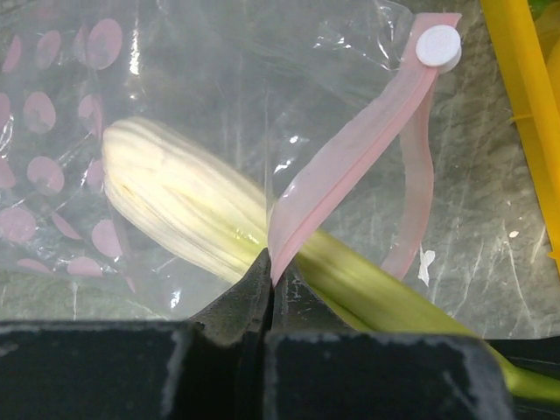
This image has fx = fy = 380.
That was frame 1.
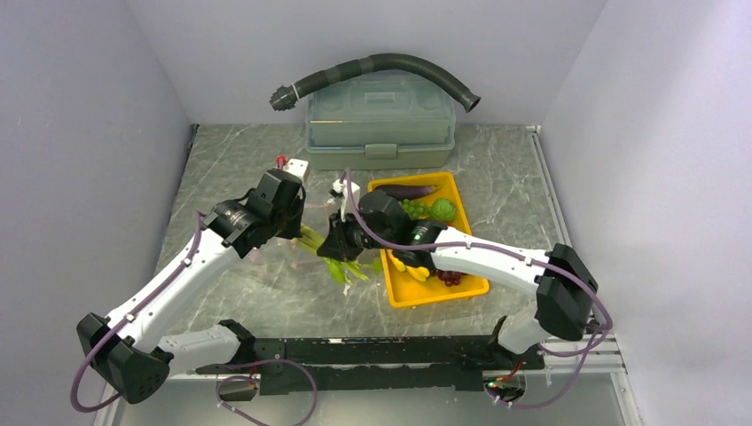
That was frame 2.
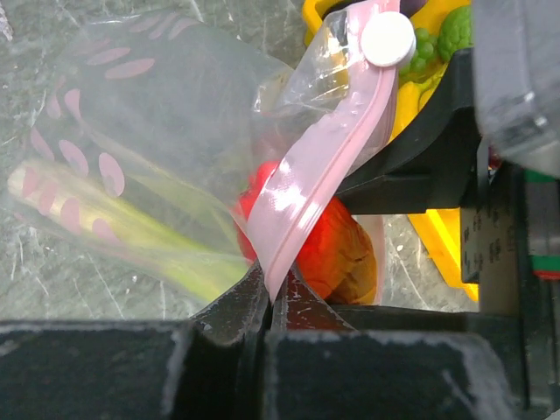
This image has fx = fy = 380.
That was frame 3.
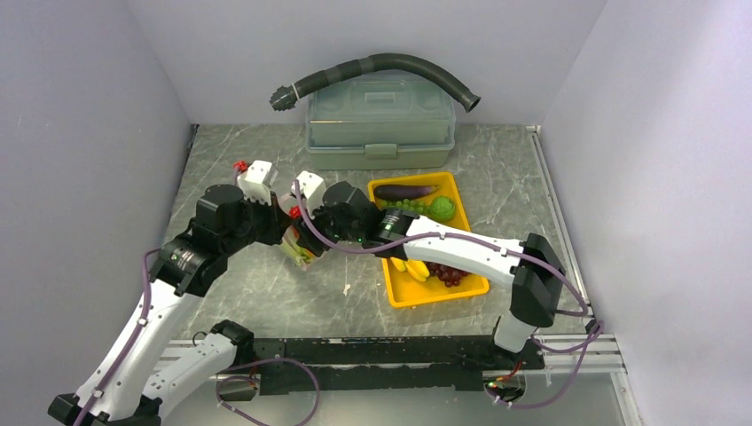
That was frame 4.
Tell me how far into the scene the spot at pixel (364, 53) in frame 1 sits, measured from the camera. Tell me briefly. 0.317 m.
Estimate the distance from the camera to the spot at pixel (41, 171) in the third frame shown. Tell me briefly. 0.366 m.
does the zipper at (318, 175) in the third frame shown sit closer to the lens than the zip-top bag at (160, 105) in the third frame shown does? Yep
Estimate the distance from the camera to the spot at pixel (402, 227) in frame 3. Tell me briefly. 0.435 m, roughly.
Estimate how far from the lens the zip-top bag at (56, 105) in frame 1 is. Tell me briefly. It's roughly 0.336 m from the lens.
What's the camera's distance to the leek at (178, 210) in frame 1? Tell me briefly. Somewhere near 0.173 m.
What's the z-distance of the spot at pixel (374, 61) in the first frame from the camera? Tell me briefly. 0.317 m, roughly.
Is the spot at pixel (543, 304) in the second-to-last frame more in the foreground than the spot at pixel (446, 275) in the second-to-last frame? Yep
